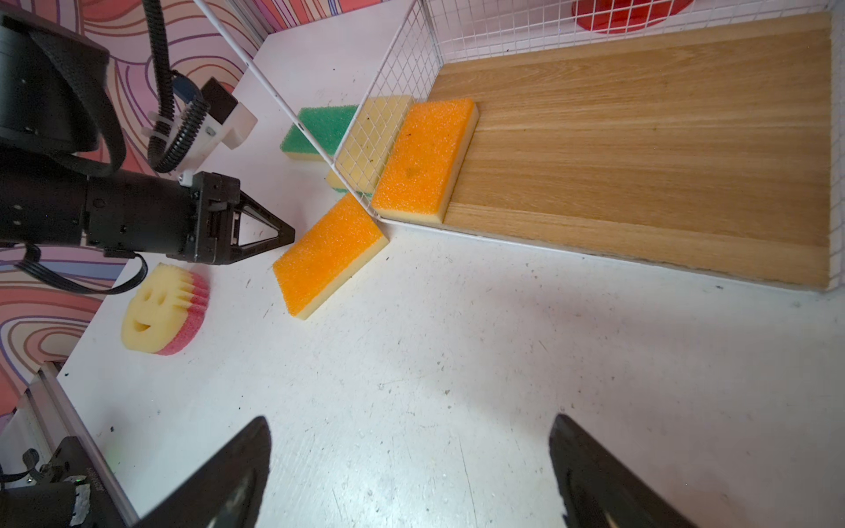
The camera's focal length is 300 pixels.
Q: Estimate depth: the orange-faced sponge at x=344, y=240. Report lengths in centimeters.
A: 29.3 centimeters.
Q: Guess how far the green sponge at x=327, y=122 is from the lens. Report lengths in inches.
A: 15.0 inches.
